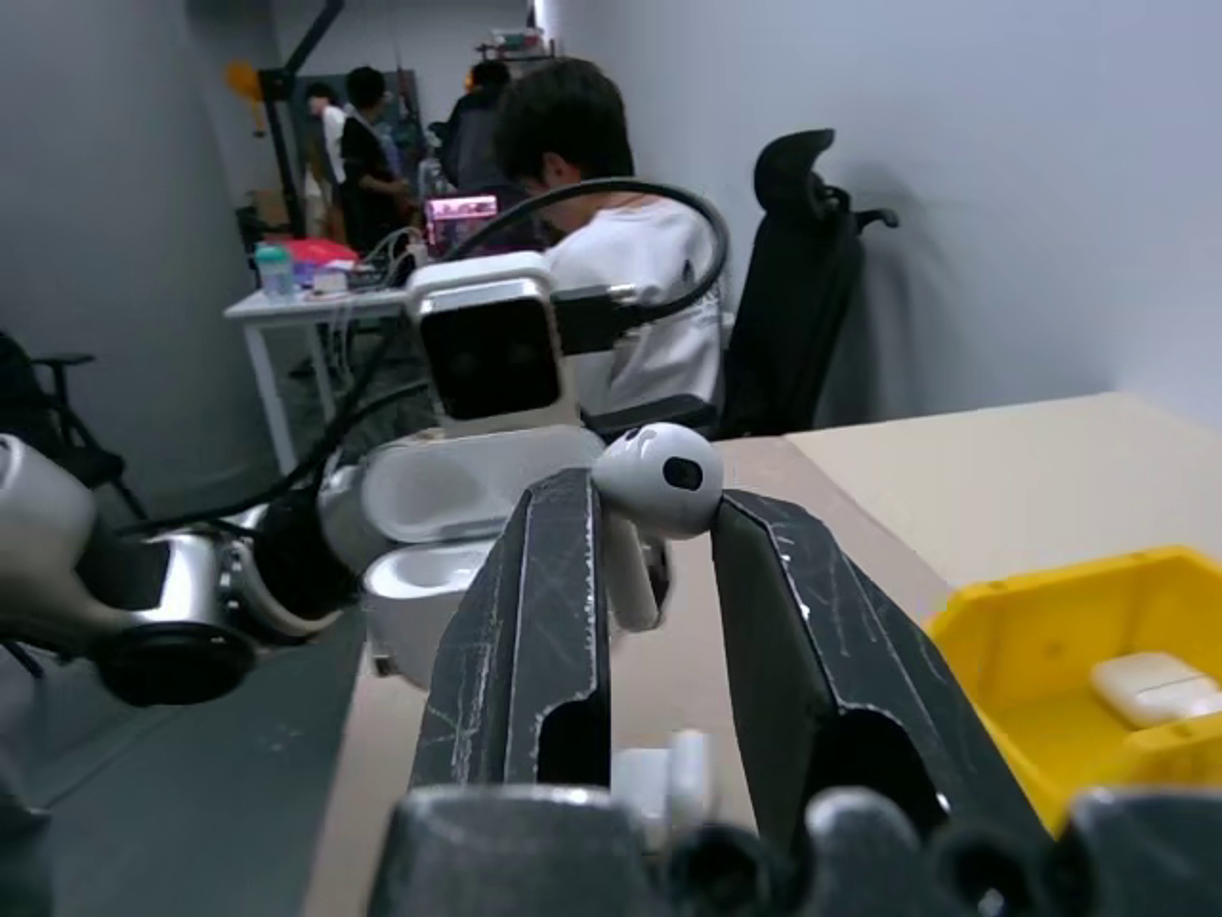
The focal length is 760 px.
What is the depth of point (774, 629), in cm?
7.2
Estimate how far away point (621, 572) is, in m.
0.107
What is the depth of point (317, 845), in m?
0.360
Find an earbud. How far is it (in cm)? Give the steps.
Location: (659, 476)
Endpoints: (622, 437), (711, 527)
Apparent size = √((711 − 622)² + (527 − 437)²) = 127 px
True size ≈ 1.6 cm
Depth = focal length × true size / apparent size = 760 × 1.6 / 127 = 9.6 cm
